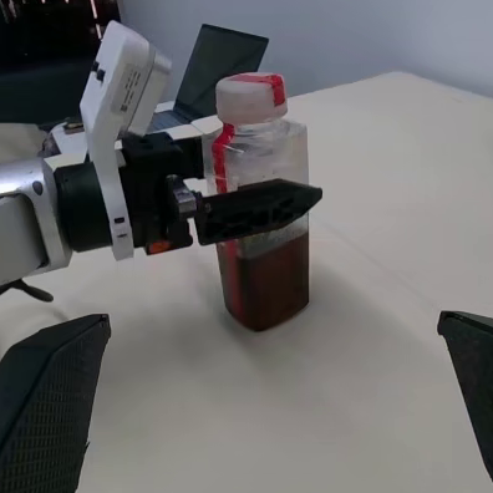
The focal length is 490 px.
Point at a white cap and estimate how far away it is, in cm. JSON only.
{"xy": [250, 98], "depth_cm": 25.1}
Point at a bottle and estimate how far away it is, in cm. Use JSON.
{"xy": [259, 146], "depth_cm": 26.2}
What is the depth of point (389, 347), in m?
0.309
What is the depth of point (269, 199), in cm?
26.4
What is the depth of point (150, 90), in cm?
24.1
